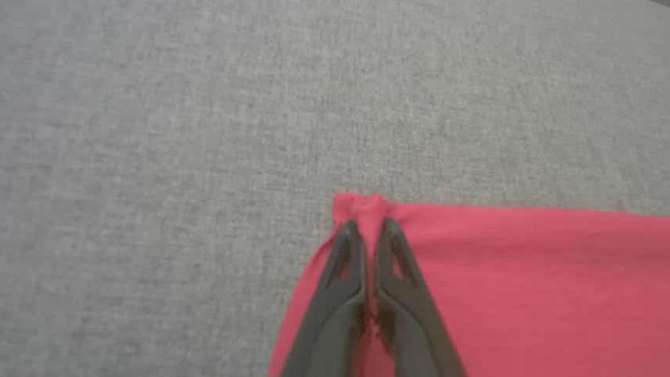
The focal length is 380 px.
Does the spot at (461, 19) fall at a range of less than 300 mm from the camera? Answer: yes
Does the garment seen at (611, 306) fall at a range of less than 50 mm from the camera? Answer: no
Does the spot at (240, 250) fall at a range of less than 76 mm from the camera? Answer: no
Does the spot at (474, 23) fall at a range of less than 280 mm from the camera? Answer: yes
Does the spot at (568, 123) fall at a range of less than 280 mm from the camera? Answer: yes
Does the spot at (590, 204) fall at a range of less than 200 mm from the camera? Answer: yes
